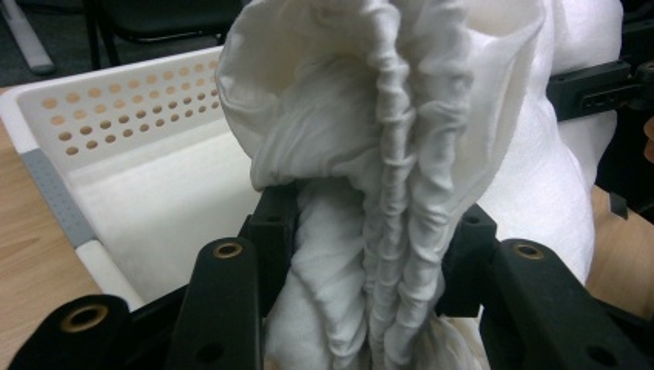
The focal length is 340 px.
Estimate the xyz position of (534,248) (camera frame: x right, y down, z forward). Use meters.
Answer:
(0.045, 0.014, 0.072)

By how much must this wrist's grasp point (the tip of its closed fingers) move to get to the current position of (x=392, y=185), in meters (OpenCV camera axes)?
(0.003, -0.002, -0.043)

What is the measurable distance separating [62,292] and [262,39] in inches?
9.60

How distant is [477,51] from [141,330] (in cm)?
8.3

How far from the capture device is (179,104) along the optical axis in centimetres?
31.9

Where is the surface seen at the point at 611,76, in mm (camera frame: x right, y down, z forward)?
(134, -51, 156)

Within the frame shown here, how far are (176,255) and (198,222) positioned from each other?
0.033 m

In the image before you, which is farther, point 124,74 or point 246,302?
point 124,74

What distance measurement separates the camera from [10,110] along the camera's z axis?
0.703 ft

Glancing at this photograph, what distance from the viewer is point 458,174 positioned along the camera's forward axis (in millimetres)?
68

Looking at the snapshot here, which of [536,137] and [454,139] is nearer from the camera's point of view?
[454,139]

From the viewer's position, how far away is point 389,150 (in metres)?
0.066

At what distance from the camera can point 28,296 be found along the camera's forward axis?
0.723 ft

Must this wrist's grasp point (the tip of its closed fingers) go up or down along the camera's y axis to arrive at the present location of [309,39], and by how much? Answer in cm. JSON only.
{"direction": "up", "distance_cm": 3.7}

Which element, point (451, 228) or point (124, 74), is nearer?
point (451, 228)

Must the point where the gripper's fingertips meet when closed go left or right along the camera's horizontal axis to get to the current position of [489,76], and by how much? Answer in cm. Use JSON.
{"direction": "right", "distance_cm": 2.1}

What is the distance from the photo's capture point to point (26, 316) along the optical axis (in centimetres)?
21.3

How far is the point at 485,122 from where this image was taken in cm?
6.4

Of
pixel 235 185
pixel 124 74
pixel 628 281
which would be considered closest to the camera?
pixel 124 74

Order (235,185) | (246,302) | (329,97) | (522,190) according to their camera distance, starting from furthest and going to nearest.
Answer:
(235,185) → (522,190) → (329,97) → (246,302)

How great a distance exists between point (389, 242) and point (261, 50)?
0.058 m

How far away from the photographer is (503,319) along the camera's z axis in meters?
0.066

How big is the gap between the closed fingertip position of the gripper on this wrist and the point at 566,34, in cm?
13.2

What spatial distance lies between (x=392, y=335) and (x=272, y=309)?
29 millimetres

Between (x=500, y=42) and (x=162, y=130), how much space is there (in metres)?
0.324

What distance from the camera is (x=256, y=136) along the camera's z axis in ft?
0.322

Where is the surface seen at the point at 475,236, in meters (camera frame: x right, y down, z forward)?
(0.033, 0.011, 0.073)
